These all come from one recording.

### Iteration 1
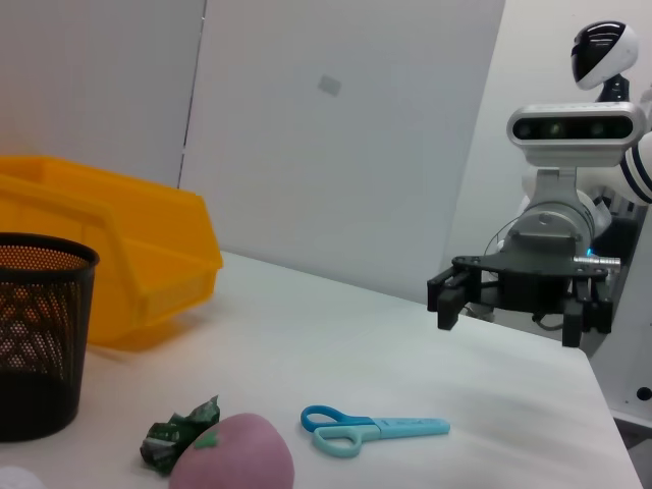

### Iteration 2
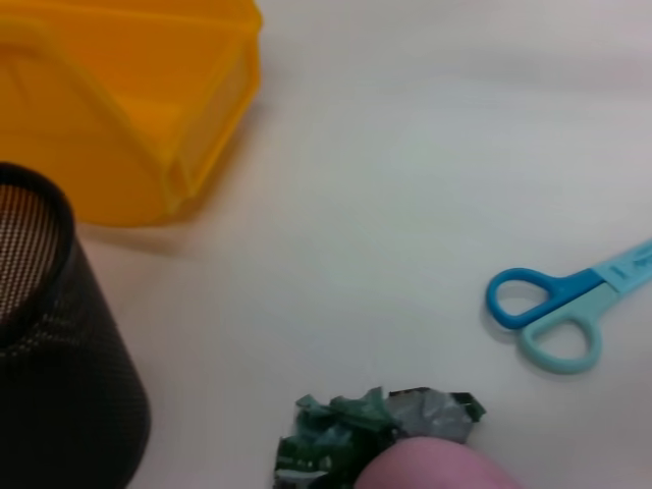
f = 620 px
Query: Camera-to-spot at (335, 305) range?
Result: 28.3 cm
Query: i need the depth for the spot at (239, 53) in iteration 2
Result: 33.4 cm
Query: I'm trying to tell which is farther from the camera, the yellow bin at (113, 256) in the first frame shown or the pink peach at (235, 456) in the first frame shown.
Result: The yellow bin
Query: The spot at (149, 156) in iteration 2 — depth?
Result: 26.4 cm
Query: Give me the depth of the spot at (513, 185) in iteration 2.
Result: 33.9 cm
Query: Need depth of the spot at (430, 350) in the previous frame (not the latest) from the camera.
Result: 65.7 cm
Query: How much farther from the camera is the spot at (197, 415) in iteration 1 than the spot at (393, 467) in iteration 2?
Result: 17.4 cm
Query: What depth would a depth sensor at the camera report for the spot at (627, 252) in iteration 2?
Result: 29.2 cm
